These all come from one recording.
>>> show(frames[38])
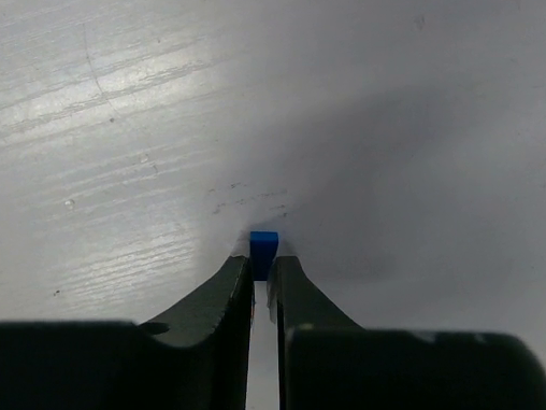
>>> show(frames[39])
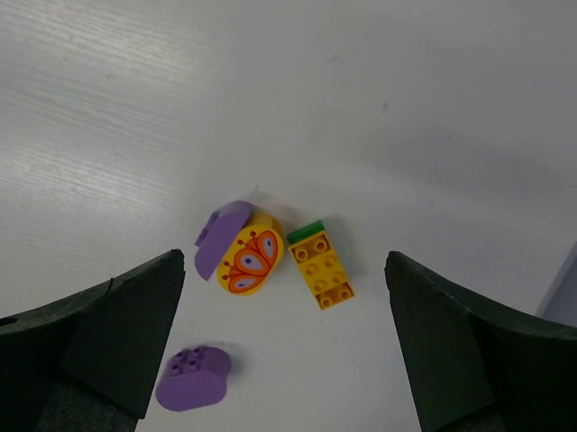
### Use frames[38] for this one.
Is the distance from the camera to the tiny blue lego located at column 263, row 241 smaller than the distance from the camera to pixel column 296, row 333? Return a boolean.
False

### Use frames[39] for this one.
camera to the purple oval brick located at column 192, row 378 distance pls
Around 0.303 m.

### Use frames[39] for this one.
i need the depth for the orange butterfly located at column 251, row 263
0.273 m.

